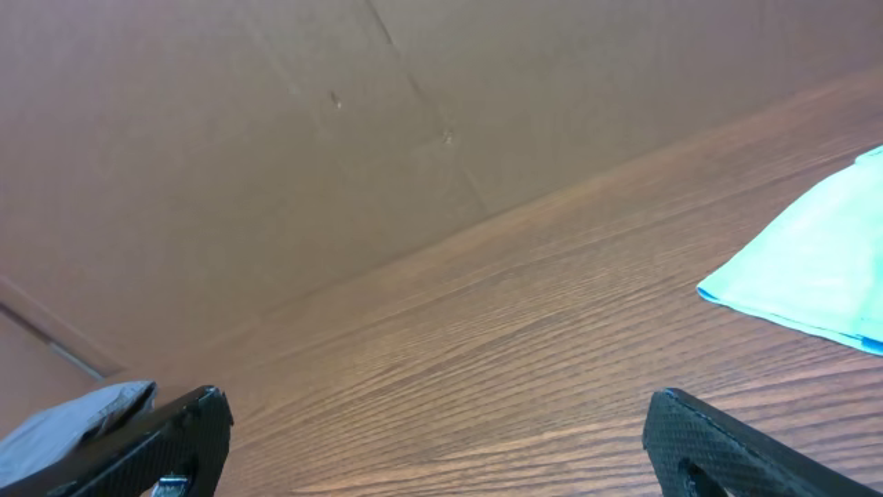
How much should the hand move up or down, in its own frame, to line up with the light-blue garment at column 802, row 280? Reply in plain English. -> For the arm to point straight at the light-blue garment at column 802, row 280, its up/down shift in the gripper frame is 7.2 cm down.
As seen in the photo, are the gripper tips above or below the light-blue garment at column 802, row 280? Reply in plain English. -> The gripper tips appear below the light-blue garment at column 802, row 280 in the photo.
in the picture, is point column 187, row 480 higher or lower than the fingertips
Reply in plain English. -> In the picture, point column 187, row 480 appears lower than the fingertips.
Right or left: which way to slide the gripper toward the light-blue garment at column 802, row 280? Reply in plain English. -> In the photo, the light-blue garment at column 802, row 280 is found to the right of the gripper.
